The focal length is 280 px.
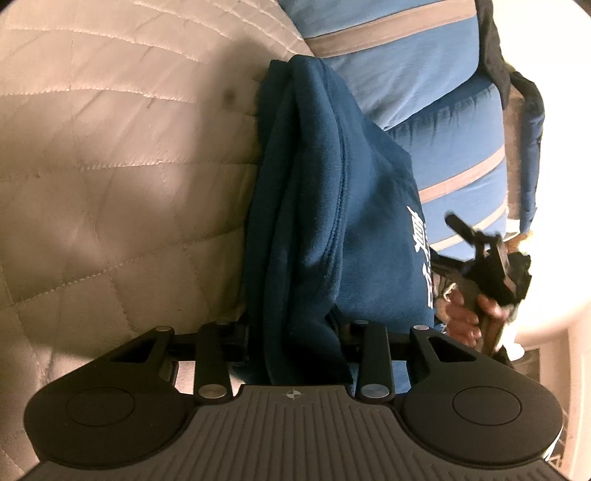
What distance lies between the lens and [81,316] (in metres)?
0.076

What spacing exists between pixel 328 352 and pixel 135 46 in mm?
187

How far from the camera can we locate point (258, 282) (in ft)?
0.449

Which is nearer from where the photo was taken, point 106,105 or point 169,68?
point 106,105

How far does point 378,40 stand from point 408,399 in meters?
0.433

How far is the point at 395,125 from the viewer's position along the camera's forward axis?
455 millimetres

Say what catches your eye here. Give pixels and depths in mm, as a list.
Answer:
- beige quilted bedspread (110, 166): 95 mm
- dark blue sweatshirt (325, 222): 131 mm

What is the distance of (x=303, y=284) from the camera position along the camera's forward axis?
0.126 metres

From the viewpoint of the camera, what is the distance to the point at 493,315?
11.77 inches

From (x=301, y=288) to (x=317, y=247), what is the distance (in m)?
0.020

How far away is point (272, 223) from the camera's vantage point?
0.473 feet

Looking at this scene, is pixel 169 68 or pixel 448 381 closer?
pixel 448 381

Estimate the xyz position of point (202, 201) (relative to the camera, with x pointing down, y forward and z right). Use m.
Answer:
(-0.024, 0.138, -0.047)

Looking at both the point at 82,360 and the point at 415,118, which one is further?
the point at 415,118

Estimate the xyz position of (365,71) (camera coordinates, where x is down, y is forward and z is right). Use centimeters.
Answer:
(-27.4, 35.5, 11.4)

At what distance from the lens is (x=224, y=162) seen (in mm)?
158

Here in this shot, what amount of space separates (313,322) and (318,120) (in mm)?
112

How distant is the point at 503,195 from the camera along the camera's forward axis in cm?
59.2
